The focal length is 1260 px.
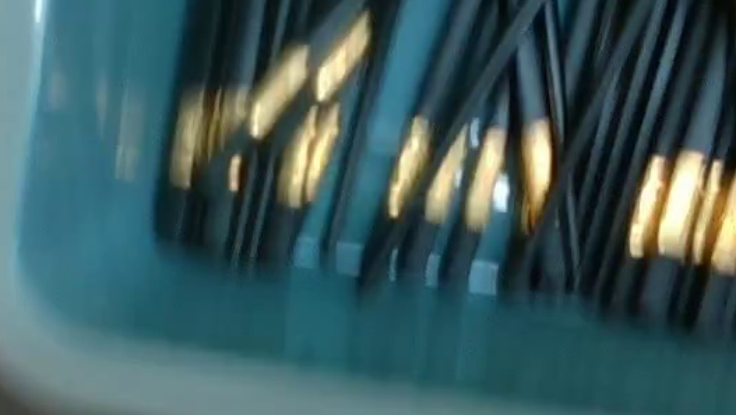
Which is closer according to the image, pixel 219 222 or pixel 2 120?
pixel 2 120

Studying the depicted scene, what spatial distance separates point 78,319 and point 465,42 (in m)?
0.117

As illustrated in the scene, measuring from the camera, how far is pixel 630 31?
0.294 metres

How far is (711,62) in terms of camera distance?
0.966 feet

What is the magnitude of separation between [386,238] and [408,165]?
1.8 cm

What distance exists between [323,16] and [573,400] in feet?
0.347

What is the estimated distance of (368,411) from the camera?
0.722 feet

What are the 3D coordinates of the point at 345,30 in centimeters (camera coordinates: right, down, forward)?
(-0.5, -4.0, 28.8)

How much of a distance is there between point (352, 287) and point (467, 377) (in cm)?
5.7

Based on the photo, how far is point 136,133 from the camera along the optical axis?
0.264 m

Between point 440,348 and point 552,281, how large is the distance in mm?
54

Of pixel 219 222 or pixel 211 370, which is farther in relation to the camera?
pixel 219 222

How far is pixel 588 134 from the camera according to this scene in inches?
11.62

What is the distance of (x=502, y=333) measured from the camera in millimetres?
270

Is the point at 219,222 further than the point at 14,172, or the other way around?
the point at 219,222

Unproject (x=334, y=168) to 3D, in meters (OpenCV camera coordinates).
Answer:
(-0.008, -0.009, 0.292)

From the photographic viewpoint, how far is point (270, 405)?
21.9 cm

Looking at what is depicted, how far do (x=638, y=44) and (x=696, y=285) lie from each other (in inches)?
2.25

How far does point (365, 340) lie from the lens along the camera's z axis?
24.9 cm

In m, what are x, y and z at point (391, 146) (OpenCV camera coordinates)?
(0.005, -0.014, 0.294)

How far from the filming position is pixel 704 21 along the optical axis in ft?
0.964
